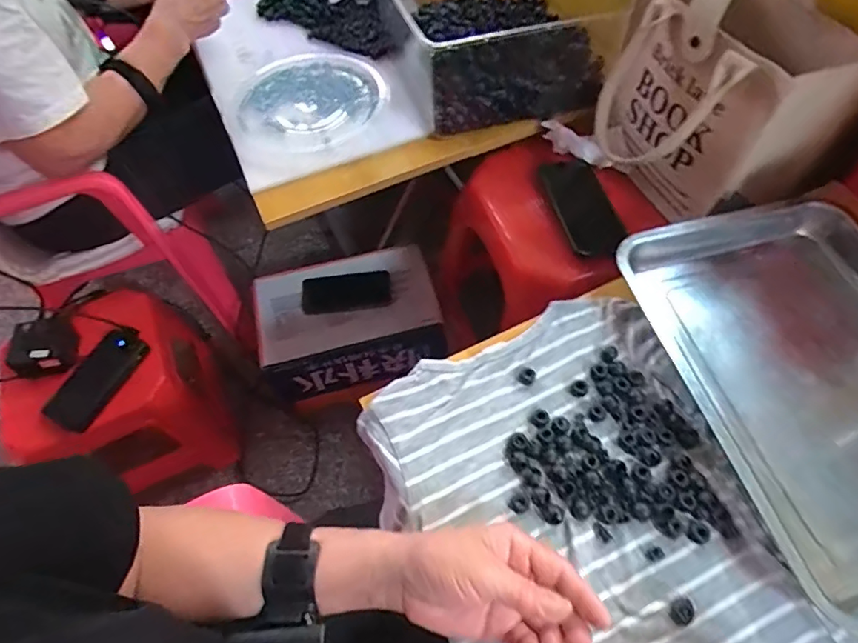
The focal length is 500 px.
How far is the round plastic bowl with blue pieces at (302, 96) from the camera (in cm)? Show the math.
Edges: (236, 122), (386, 84)
Actual span ≈ 22.8 cm
Apparent span = √((386 - 236)² + (122 - 84)²) = 155 px
Depth = focal length × actual span / apparent span = 500 × 22.8 / 155 = 73.5 cm
